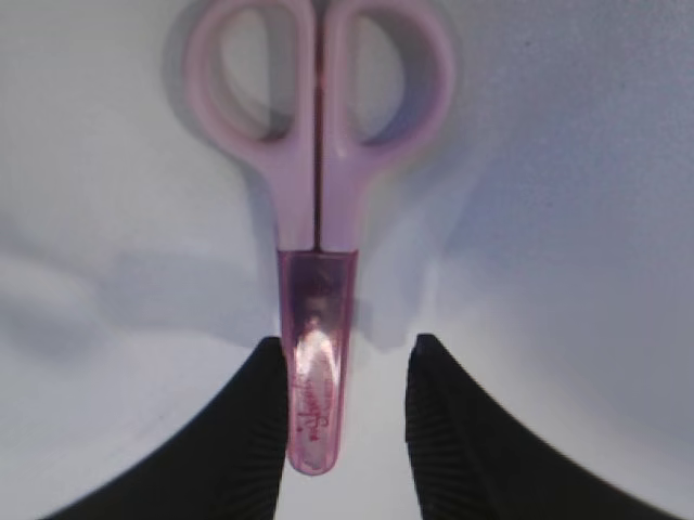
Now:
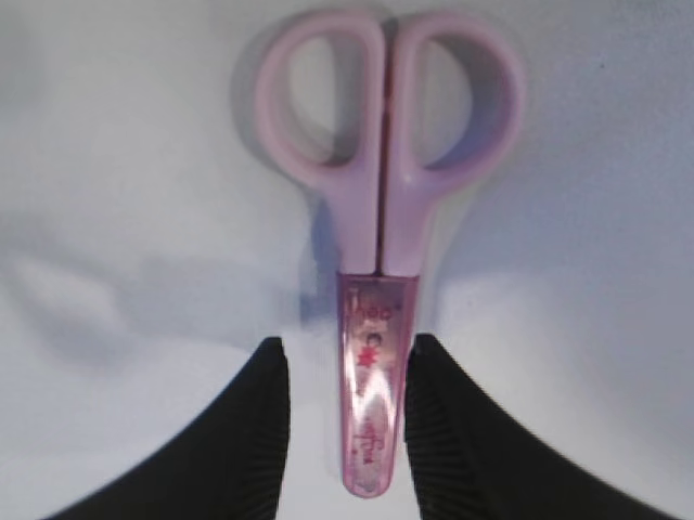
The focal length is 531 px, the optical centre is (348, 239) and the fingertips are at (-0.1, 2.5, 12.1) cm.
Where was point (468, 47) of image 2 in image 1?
[398, 22]
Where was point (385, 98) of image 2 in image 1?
[317, 72]
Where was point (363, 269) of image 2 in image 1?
[302, 245]
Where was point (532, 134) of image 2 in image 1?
[462, 113]
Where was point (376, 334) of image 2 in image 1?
[317, 311]
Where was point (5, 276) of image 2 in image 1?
out of view
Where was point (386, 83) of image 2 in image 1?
[317, 58]
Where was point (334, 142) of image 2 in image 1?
[270, 117]
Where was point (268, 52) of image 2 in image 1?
[197, 26]
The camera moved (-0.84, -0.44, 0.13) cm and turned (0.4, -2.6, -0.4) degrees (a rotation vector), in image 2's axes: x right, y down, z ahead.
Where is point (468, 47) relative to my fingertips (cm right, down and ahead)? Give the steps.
Same point in image 1: (398, 22)
Lens distortion: small
Corrected for the turn = (398, 22) rotated by (-0.4, 2.6, 0.4) degrees = (424, 26)
Disparity in x = 424 − 468 = -44 px
Pixels from centre = 424 − 348 = 76 px
Depth = (focal length × move right − pixels from centre × move ahead) / disparity = (531 × (-0.84) − 76 × 0.13) / (-44) = (-446.04 − 9.88) / (-44) = -455.92 / (-44) = 10.4 cm
Right of the camera = (x − centre x) × depth / focal length = (468 − 348) × 10.4 / 531 = 2.4 cm
Down from the camera = (y − centre y) × depth / focal length = (47 − 239) × 10.4 / 531 = -3.8 cm
From the fingertips = (right, down, depth) − fingertips = (2.4, -3.8, 10.4) − (-0.1, 2.5, 12.1) = (2.5, -6.3, -1.7) cm
Would the fingertips close on that exact spot? no
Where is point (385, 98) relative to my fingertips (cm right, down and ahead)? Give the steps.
Same point in image 1: (317, 72)
Lens distortion: small
Corrected for the turn = (317, 72) rotated by (-0.4, 2.6, 0.4) degrees = (342, 76)
Disparity in x = 342 − 385 = -43 px
Pixels from centre = 342 − 348 = -6 px
Depth = (focal length × move right − pixels from centre × move ahead) / disparity = (531 × (-0.84) − (-6) × 0.13) / (-43) = (-446.04 − (-0.78)) / (-43) = -445.26 / (-43) = 10.4 cm
Right of the camera = (x − centre x) × depth / focal length = (385 − 348) × 10.4 / 531 = 0.7 cm
Down from the camera = (y − centre y) × depth / focal length = (98 − 239) × 10.4 / 531 = -2.8 cm
From the fingertips = (right, down, depth) − fingertips = (0.7, -2.8, 10.4) − (-0.1, 2.5, 12.1) = (0.8, -5.3, -1.7) cm
Would the fingertips close on that exact spot? no
